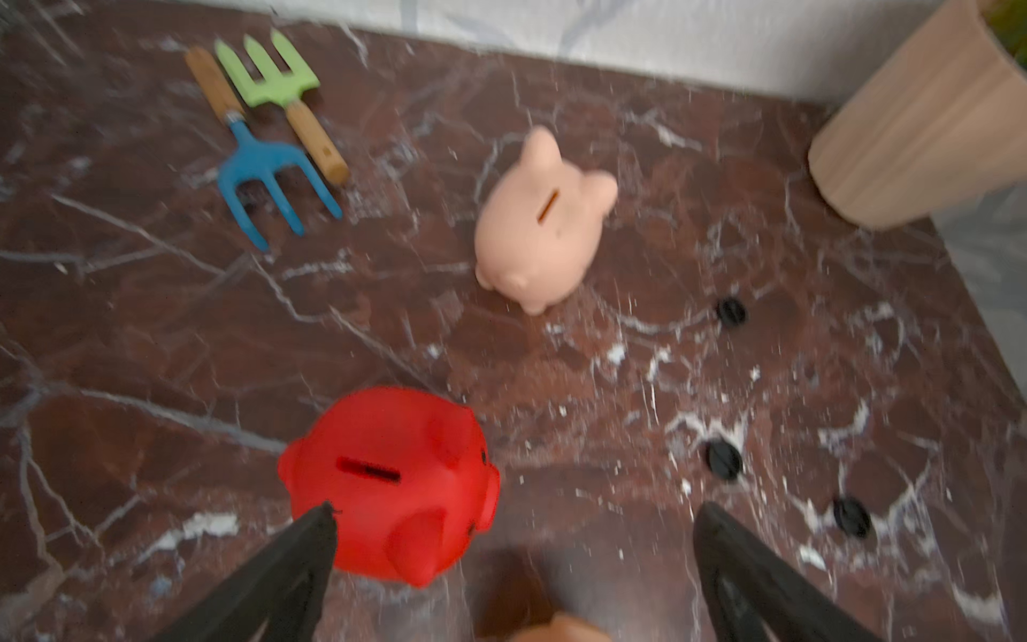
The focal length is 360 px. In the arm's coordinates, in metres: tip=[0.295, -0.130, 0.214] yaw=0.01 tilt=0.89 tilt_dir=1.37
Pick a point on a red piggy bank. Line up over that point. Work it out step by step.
Red piggy bank: pixel (390, 483)
Going straight down, the gripper lands at: (462, 501)
Error right in the image ≈ -0.037 m
Error up in the image ≈ 0.008 m
Image right, in the arm's axes = (cos(yaw), sin(yaw)) = (cos(0.01), sin(0.01)) = (1.000, 0.010)
Image up, in the arm's axes = (-sin(yaw), cos(yaw)) = (-0.010, 1.000)
Move = error right × image right + error up × image up = -0.037 × (1.000, 0.010) + 0.008 × (-0.010, 1.000) = (-0.037, 0.008) m
New position = tip + move = (0.295, -0.130) + (-0.037, 0.008) = (0.258, -0.122) m
Distance to move = √((-0.037)² + 0.008²) = 0.038 m
Lined up before moving (within 0.02 m)? 0.038 ≥ 0.02, so no
